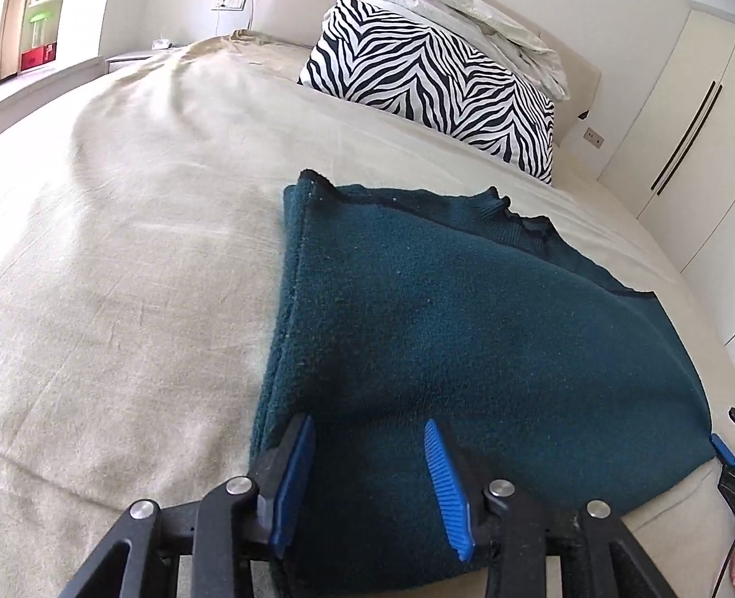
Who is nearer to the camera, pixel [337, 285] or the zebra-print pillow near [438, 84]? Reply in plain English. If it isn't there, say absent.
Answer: pixel [337, 285]
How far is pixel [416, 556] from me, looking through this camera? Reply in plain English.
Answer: Around 96 mm.
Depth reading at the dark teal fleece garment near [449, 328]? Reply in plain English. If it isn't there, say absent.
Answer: 176 mm from the camera.
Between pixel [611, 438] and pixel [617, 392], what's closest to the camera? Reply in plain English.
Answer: That's pixel [611, 438].
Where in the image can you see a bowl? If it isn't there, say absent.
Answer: absent
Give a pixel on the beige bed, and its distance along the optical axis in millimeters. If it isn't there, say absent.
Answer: [89, 294], 123 mm
